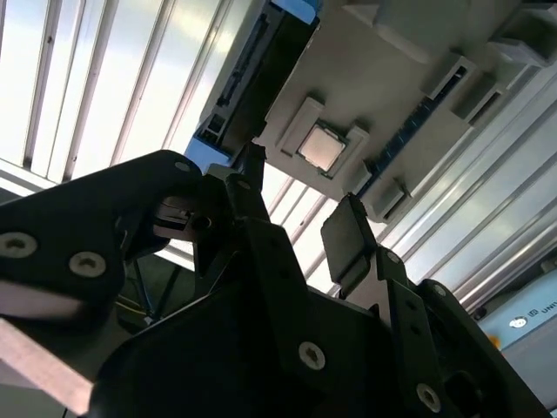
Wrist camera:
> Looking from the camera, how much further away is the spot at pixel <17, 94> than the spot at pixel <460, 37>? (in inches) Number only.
2.0
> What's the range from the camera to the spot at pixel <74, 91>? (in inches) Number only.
12.2
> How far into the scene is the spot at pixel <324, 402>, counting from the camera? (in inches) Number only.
2.5
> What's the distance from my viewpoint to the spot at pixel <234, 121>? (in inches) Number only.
6.1
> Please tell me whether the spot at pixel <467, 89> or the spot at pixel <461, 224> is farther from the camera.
spot at pixel <461, 224>
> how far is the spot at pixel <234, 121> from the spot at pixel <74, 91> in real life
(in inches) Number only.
9.3
